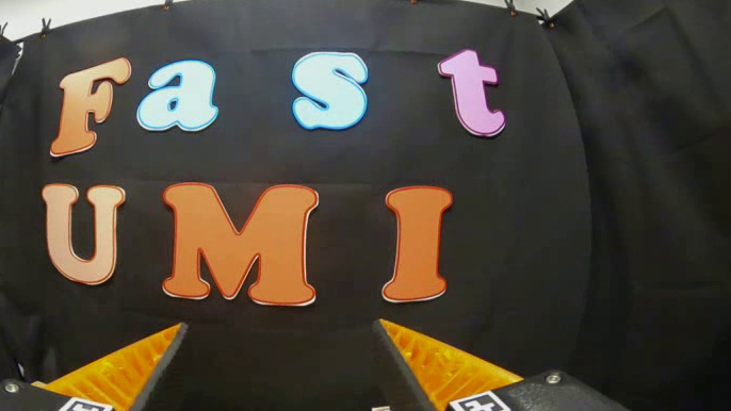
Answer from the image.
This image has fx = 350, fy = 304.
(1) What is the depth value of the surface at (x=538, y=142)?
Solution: 87.8 cm.
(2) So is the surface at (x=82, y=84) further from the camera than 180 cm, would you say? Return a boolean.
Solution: False
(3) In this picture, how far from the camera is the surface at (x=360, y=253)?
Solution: 77.0 cm.
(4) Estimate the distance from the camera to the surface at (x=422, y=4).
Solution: 90.2 cm.
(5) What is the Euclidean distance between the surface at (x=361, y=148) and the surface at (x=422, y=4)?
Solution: 58.9 cm.
